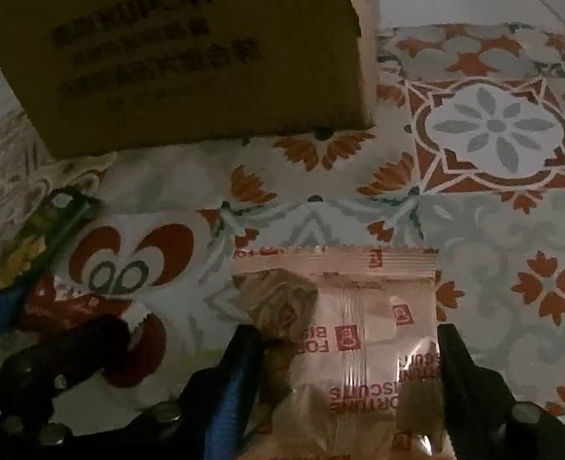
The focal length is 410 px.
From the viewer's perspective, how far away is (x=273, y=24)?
0.16 metres

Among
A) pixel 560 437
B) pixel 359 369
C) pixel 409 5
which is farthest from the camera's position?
pixel 409 5

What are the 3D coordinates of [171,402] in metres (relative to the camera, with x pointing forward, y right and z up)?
(0.081, -0.025, -0.037)

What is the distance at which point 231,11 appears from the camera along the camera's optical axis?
6.34 inches

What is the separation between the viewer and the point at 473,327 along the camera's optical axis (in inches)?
4.89

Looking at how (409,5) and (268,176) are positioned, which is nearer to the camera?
(268,176)

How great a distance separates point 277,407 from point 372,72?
17.8 cm

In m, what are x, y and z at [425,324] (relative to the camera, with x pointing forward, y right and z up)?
(0.099, 0.036, -0.025)

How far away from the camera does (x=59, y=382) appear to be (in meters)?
0.11

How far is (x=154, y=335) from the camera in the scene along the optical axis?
0.509 ft

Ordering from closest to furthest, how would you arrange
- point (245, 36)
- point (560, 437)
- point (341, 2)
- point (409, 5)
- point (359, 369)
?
point (560, 437) < point (359, 369) < point (341, 2) < point (245, 36) < point (409, 5)

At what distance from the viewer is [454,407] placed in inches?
3.15

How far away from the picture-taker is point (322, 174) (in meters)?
0.19

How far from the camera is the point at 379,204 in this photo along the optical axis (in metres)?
0.17

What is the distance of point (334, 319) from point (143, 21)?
0.16m

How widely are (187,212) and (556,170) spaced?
0.580 ft

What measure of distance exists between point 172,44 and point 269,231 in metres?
0.10

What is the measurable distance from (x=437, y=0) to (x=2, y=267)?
391mm

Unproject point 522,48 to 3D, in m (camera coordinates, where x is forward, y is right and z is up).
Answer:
(0.229, 0.163, 0.128)

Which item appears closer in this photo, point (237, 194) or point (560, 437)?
point (560, 437)

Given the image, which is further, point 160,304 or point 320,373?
point 160,304

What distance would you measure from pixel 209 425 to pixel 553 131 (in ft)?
0.66

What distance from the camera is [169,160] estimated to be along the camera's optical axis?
0.23 m
